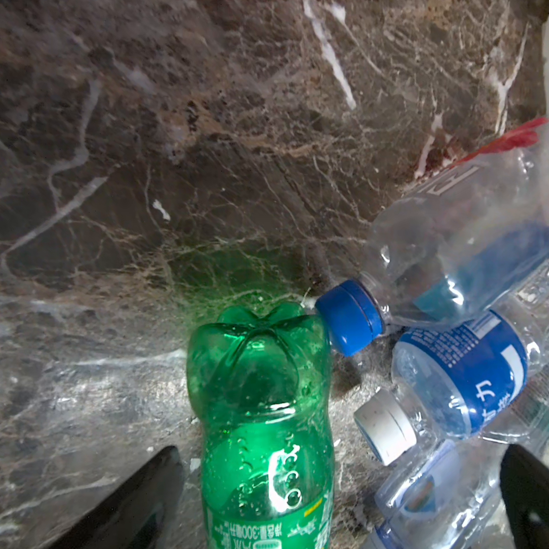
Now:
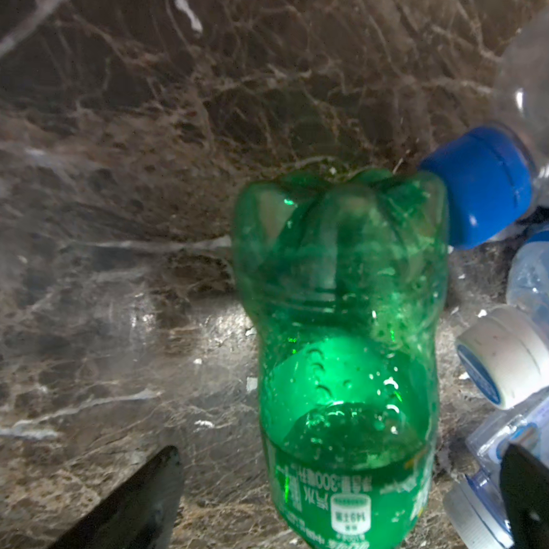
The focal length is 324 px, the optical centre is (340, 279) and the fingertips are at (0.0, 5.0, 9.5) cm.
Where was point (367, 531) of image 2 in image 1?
out of view
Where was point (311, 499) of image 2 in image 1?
out of view
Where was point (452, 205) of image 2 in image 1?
[332, 332]
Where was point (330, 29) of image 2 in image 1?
[257, 213]
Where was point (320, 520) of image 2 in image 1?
out of view
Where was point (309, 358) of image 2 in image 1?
[237, 443]
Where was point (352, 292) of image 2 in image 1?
[263, 401]
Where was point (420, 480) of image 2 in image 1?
[318, 525]
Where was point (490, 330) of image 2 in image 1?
[372, 406]
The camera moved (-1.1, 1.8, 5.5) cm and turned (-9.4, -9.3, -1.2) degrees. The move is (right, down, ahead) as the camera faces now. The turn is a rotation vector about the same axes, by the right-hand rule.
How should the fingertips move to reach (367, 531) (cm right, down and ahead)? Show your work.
Match in image 1: out of view, so can't triangulate
Depth by eye ≈ 9.1 cm
Right of the camera ≈ 0.8 cm
Down from the camera ≈ 6.7 cm
From the fingertips = (right, down, depth) - fingertips = (0.8, 6.7, 9.1) - (0.0, 5.0, 9.5) = (0.8, 1.7, -0.4) cm
Between the fingers? maybe
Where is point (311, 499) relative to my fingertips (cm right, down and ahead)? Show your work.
Match in image 1: out of view, so can't triangulate
Depth by eye ≈ 9.1 cm
Right of the camera ≈ -0.8 cm
Down from the camera ≈ 5.8 cm
From the fingertips = (right, down, depth) - fingertips = (-0.8, 5.8, 9.1) - (0.0, 5.0, 9.5) = (-0.8, 0.8, -0.4) cm
Between the fingers? yes
